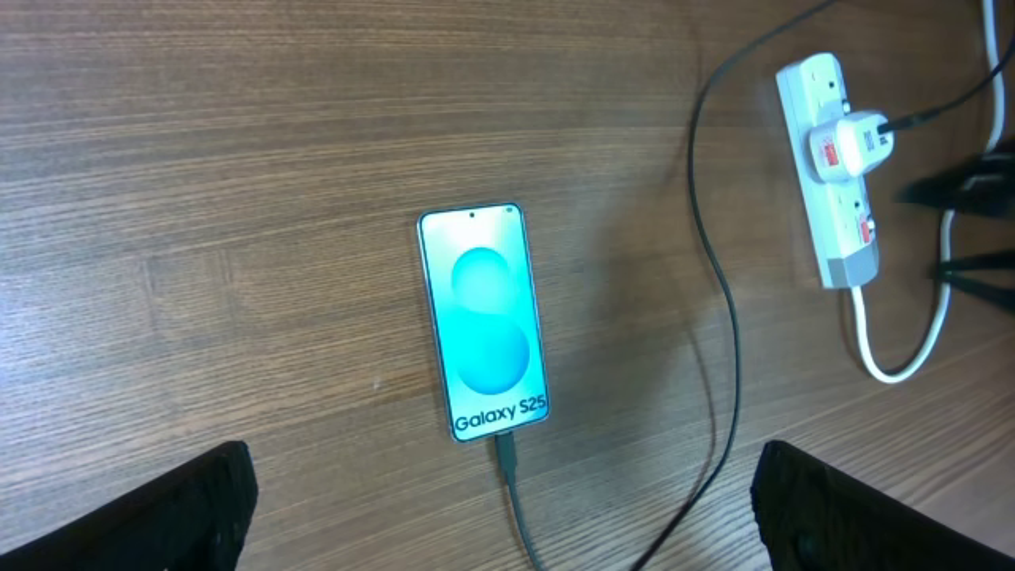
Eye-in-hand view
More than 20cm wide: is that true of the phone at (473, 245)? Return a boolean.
False

